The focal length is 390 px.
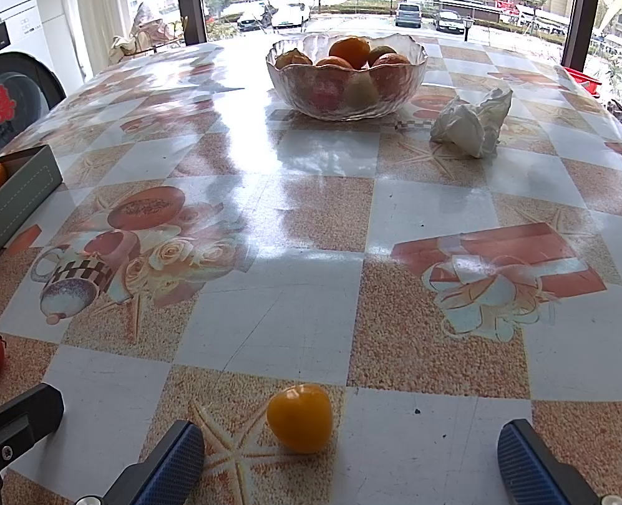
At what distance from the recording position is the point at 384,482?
96mm

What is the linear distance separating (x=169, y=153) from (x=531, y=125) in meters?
0.284

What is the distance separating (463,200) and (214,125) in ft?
0.656

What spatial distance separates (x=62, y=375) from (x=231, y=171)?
149 millimetres

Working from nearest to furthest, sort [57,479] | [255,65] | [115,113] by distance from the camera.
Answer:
[57,479] → [115,113] → [255,65]

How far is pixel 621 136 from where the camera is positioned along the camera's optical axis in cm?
26.7

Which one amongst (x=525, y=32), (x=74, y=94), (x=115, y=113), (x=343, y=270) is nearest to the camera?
(x=343, y=270)

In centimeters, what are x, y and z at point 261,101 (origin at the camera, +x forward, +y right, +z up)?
(31.8, -4.5, 13.3)

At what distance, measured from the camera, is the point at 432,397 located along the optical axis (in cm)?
11.5

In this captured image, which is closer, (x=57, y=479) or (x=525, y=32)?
(x=57, y=479)

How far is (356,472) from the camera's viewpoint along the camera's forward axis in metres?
0.099

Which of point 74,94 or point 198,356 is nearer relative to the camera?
point 198,356

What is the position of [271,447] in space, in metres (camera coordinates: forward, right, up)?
(0.107, -0.013, -0.060)

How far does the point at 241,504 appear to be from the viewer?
0.309 ft

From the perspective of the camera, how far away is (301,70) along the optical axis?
23.9 cm

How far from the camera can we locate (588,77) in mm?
1148

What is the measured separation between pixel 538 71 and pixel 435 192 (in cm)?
36.8

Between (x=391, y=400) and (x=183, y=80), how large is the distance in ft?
1.437

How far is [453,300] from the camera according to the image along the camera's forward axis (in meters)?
0.144

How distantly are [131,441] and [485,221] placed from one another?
184 mm

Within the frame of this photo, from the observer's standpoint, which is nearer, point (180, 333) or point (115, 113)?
point (180, 333)

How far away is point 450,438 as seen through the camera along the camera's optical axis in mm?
104

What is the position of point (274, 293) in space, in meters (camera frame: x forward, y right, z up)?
(0.154, -0.015, -0.016)
